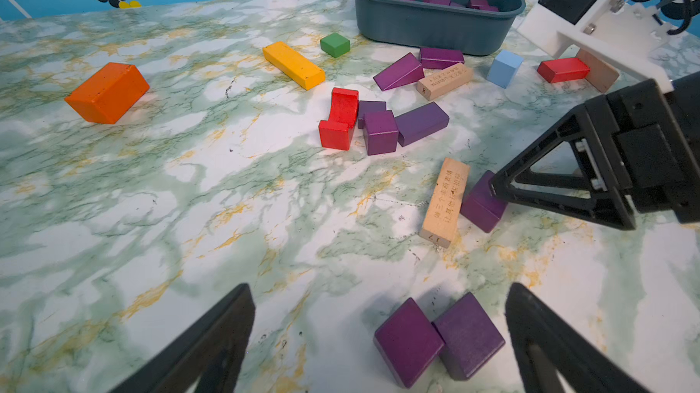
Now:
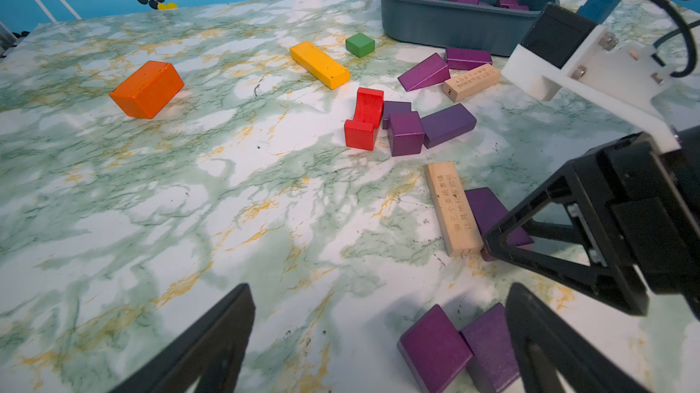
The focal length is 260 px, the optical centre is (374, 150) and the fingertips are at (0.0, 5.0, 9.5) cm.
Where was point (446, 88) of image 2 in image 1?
[420, 87]
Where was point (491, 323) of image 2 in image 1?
[461, 312]
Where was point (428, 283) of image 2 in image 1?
[403, 278]
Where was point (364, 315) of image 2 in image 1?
[340, 313]
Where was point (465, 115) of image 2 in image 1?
[439, 113]
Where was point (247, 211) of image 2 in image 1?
[220, 216]
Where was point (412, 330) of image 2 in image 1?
[387, 324]
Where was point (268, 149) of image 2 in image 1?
[241, 152]
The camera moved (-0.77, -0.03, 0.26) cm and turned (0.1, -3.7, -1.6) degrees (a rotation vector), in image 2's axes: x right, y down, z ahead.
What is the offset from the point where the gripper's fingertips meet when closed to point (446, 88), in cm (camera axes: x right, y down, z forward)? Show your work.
Same point in image 1: (420, 87)
Lens distortion: small
Without the rotation = (420, 87) rotated by (-0.1, 3.7, 1.6) degrees = (439, 88)
Shift in x = 439 − 446 = -7 px, too small to triangulate
Depth by eye ≈ 31.7 cm
Right of the camera ≈ 8.7 cm
Down from the camera ≈ -7.1 cm
Offset = (right, down, depth) − fingertips = (8.7, -7.1, 31.7) − (0.0, 5.0, 9.5) = (8.7, -12.1, 22.2) cm
Would the fingertips close on that exact spot? no
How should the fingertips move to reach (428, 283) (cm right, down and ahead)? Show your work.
Same point in image 1: (403, 278)
Lens distortion: small
Without the rotation = (403, 278) rotated by (-0.1, 3.7, 1.6) degrees = (417, 281)
Shift in x = 417 − 428 = -11 px
Pixels from centre = 417 − 374 = 43 px
Depth = (focal length × move right − pixels from centre × move ahead) ÷ shift = (260 × (-0.77) − 43 × 0.26) ÷ (-11) = (-200.2 − 11.18) ÷ (-11) = -211.38 ÷ (-11) = 19.2 cm
Right of the camera ≈ 4.0 cm
Down from the camera ≈ 9.3 cm
Offset = (right, down, depth) − fingertips = (4.0, 9.3, 19.2) − (0.0, 5.0, 9.5) = (4.0, 4.3, 9.7) cm
Would the fingertips close on that exact spot? no
